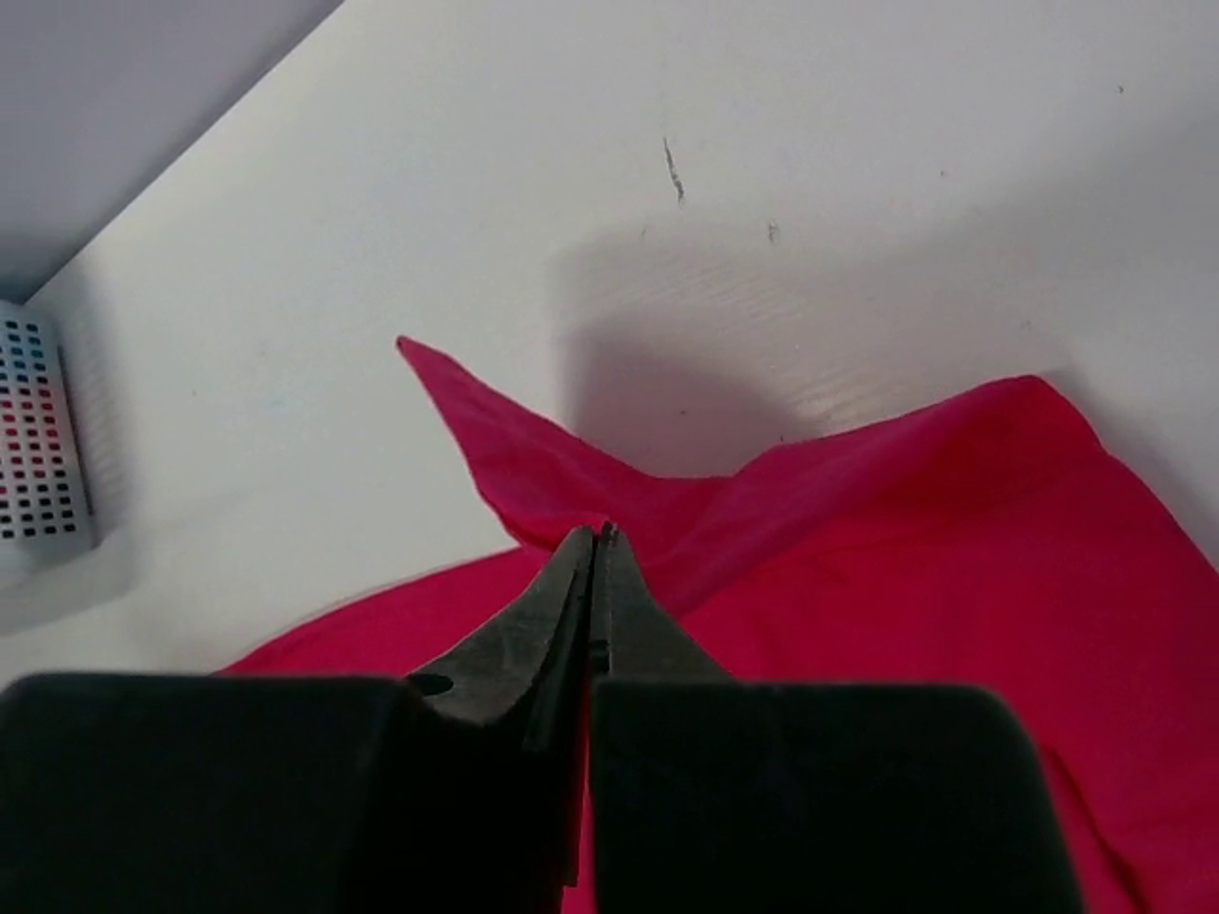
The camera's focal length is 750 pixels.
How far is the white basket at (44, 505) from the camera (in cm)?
58.1
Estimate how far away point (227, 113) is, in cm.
43.8
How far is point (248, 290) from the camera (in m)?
0.440
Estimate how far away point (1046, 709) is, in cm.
22.2
